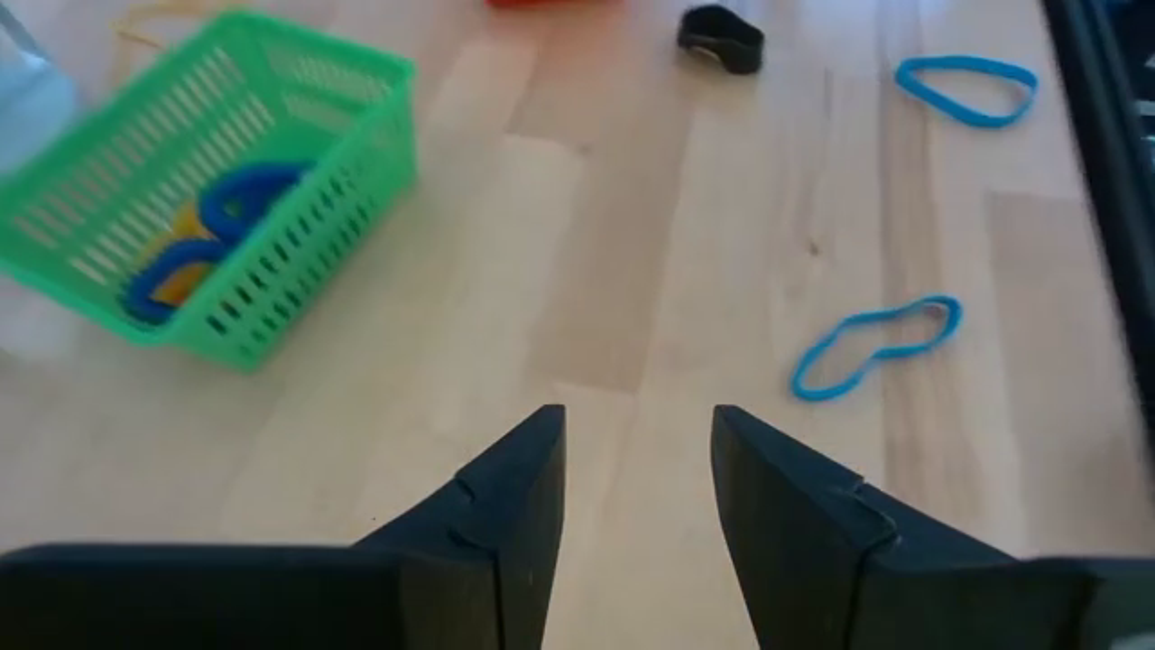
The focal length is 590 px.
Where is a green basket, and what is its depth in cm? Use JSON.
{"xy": [266, 91], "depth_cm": 29.5}
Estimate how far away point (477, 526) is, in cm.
6.2
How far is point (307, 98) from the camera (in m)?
0.29
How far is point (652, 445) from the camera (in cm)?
22.1
